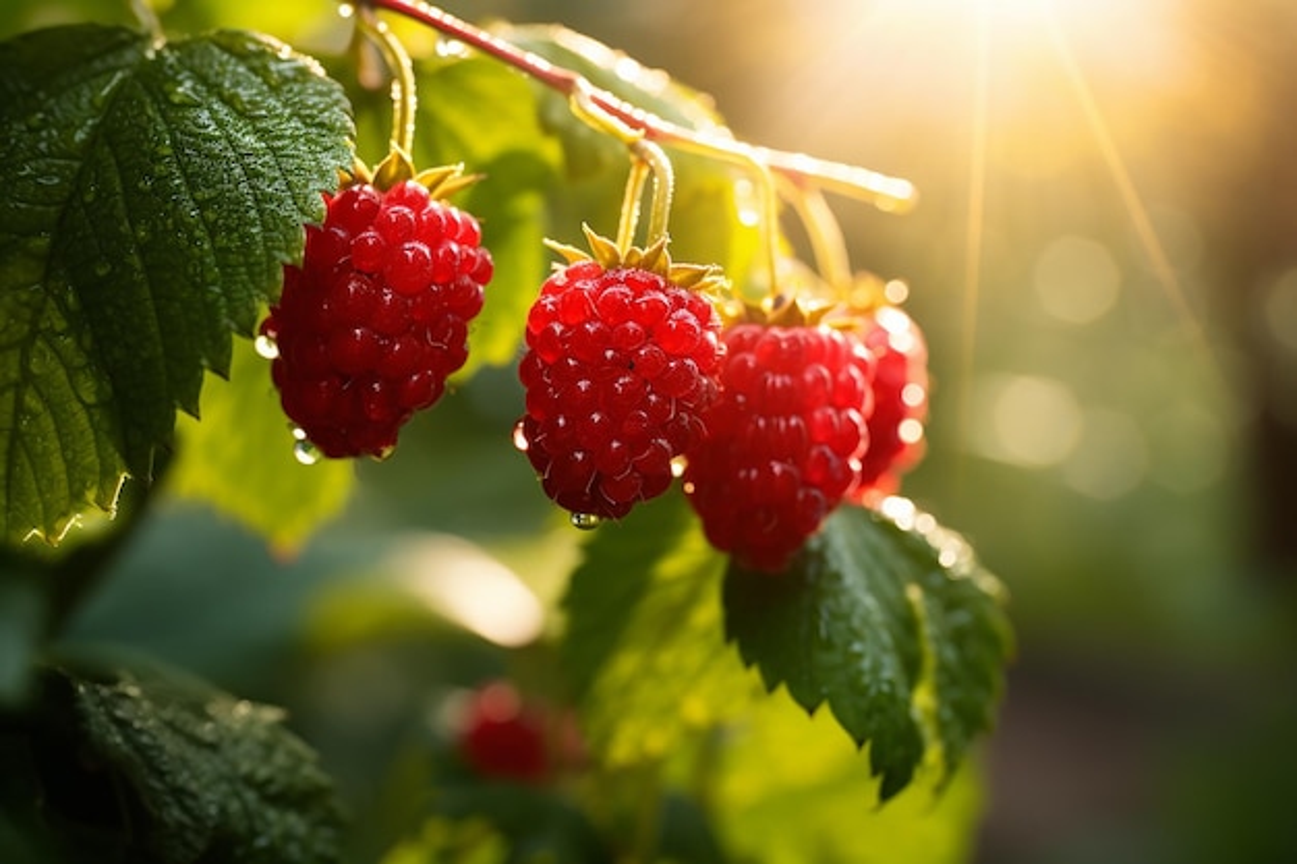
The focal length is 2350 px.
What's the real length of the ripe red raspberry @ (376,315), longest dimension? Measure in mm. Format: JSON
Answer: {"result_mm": 22}
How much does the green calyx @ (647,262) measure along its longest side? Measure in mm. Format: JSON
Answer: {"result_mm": 15}
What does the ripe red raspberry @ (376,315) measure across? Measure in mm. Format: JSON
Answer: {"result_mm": 15}
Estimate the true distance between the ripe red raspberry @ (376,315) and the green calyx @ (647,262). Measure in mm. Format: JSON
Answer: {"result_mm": 22}
